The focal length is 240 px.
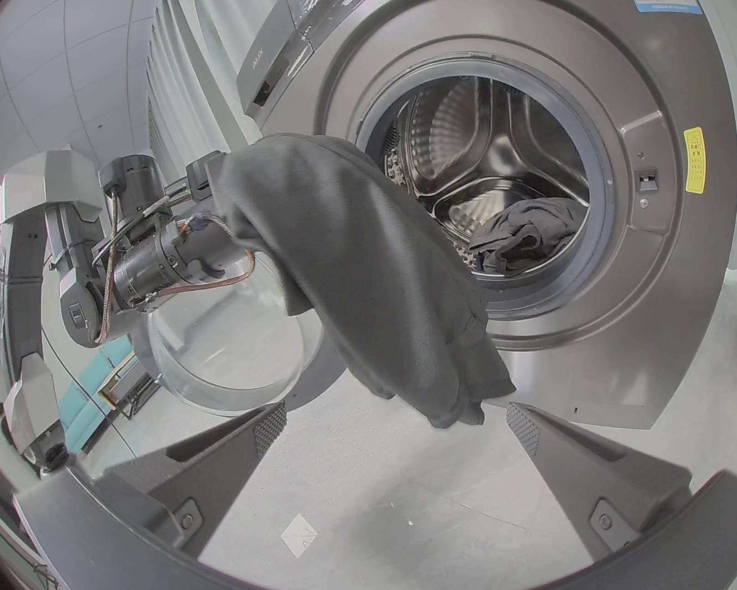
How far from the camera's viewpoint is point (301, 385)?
1.406 feet

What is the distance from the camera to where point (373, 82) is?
0.699ft

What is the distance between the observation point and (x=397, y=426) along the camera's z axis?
585 mm

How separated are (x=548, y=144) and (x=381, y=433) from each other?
2.529 ft

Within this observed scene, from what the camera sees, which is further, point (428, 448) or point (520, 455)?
point (428, 448)

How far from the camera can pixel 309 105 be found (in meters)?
0.270

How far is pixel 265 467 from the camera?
2.122 feet

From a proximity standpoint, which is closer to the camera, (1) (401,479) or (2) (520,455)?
(2) (520,455)

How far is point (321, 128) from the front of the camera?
0.975 ft

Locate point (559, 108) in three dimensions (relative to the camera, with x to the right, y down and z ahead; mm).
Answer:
(153, -153, 123)

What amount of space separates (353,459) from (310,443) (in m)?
0.178

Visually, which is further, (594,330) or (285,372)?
(285,372)

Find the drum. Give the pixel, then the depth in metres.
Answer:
(491, 163), 0.423 metres

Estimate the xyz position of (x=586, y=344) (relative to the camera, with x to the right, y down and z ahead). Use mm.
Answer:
(283, 69, 235)

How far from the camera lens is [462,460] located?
0.429 metres

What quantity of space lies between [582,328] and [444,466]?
408 mm

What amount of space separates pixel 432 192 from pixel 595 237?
468 millimetres

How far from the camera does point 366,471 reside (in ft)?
1.692

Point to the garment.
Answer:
(363, 272)
